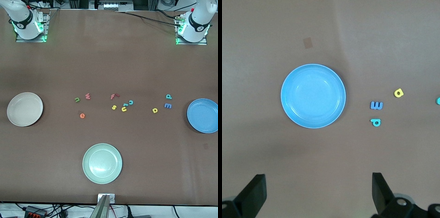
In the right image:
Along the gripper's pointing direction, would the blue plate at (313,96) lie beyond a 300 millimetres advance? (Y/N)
Y
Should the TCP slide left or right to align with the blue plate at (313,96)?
left
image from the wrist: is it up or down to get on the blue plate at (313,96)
up
